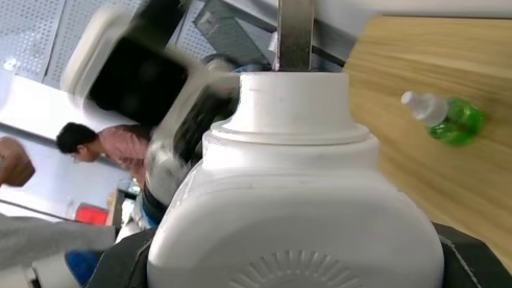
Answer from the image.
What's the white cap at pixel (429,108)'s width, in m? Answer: 0.032
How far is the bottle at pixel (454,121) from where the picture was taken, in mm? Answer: 370
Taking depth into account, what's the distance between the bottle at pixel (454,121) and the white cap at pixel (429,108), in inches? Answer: 1.1
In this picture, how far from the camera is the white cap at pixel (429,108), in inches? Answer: 14.3
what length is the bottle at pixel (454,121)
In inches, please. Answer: 2.6
